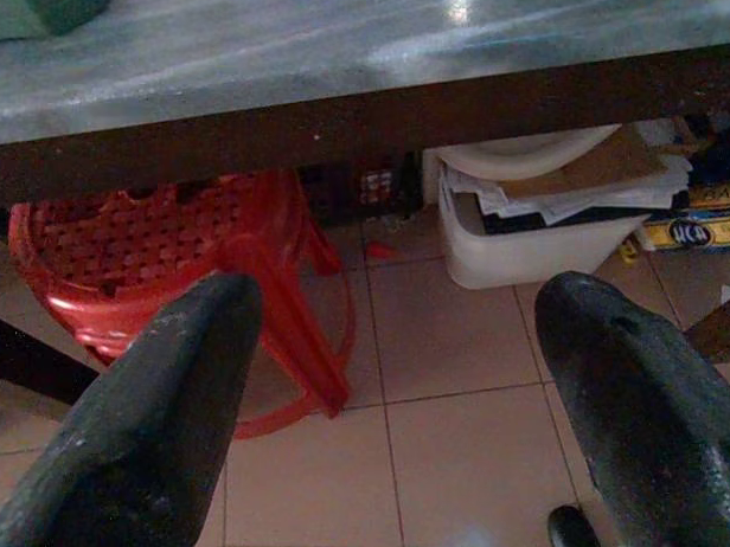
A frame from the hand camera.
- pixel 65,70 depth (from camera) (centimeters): 20.2
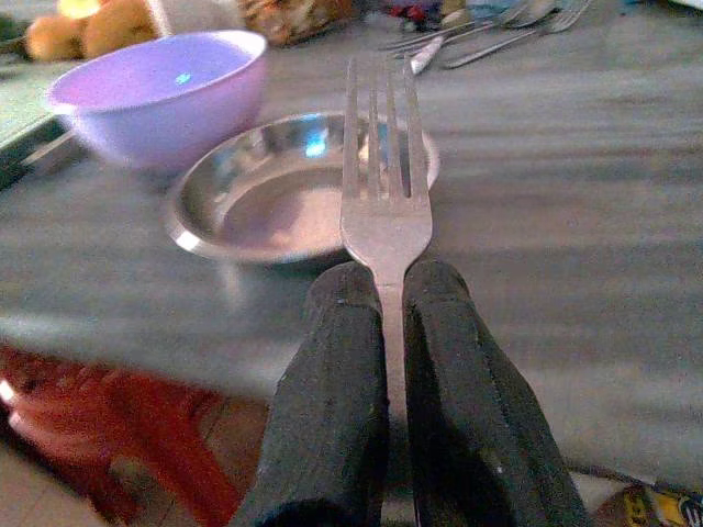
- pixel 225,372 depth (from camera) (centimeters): 17.6
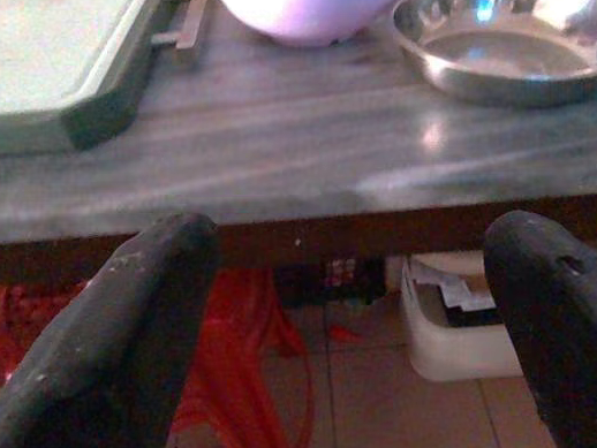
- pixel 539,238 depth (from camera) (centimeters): 8.5
